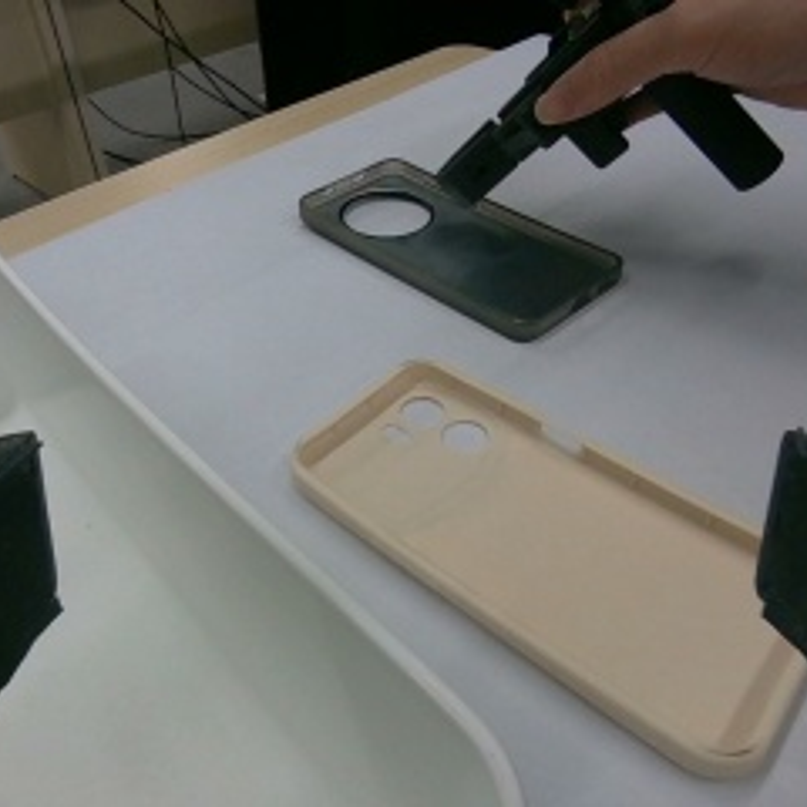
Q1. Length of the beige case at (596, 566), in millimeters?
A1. 169 mm.

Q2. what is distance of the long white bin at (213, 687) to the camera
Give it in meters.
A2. 0.210 m.

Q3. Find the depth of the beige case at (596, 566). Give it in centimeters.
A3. 23.5 cm.

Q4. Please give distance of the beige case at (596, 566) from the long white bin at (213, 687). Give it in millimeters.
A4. 125 mm.

